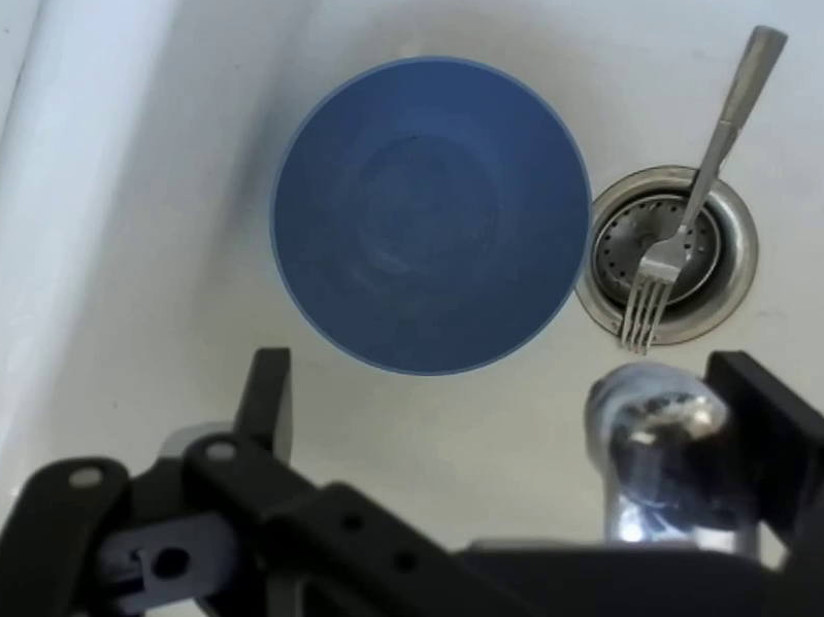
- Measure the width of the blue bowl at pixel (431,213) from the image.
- 171 millimeters
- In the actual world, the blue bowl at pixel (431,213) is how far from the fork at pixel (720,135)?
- 178 millimeters
